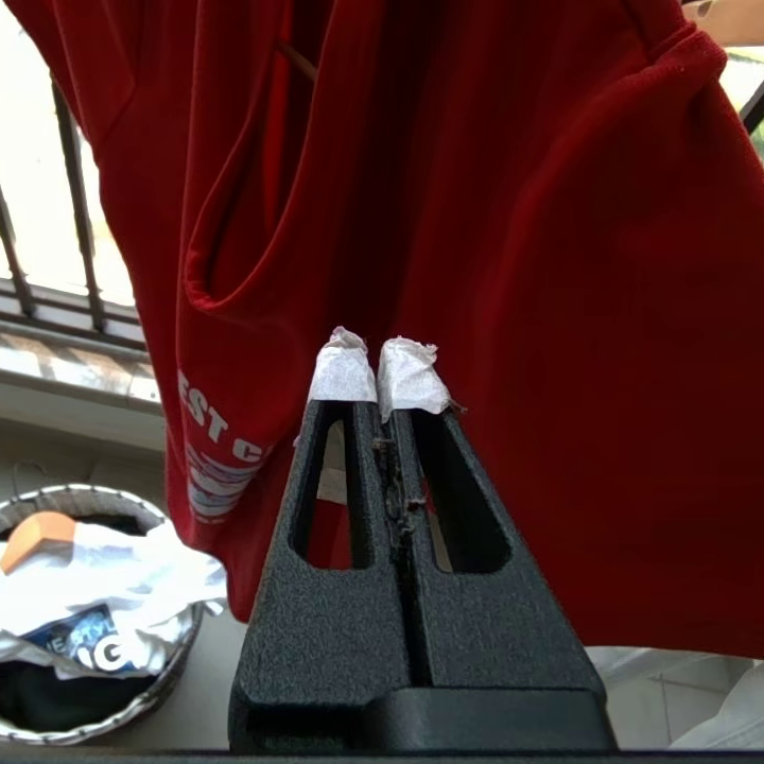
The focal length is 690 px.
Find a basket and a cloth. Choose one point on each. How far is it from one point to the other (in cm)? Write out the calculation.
Basket: pixel (79, 500), depth ≈ 101.5 cm
Cloth: pixel (83, 613), depth ≈ 90.7 cm
Difference across the image ≈ 13.9 cm
Depth difference = 101.5 - 90.7 = 10.8 cm
Total distance = √(difference across the image² + depth difference²) = √(13.9² + 10.8²) = 17.6 cm
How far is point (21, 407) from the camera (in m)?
1.315
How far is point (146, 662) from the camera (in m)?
0.874
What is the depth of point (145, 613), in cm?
90.4
